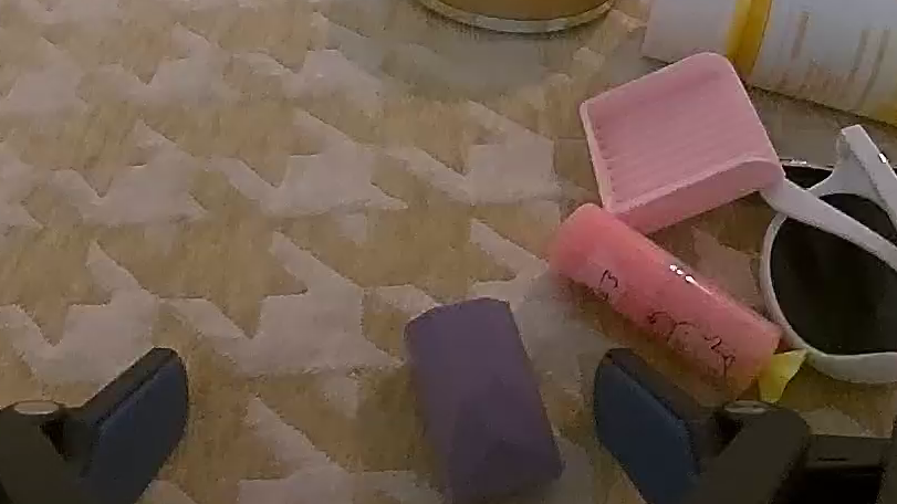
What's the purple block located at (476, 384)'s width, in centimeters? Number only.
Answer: 2.2
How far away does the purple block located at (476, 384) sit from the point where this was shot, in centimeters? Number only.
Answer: 14.9
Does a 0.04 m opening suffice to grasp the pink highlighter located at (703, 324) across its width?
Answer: Yes.
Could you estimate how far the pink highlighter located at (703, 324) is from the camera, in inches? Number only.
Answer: 6.2
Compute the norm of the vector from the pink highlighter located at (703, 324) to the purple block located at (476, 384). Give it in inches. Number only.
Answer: 1.9
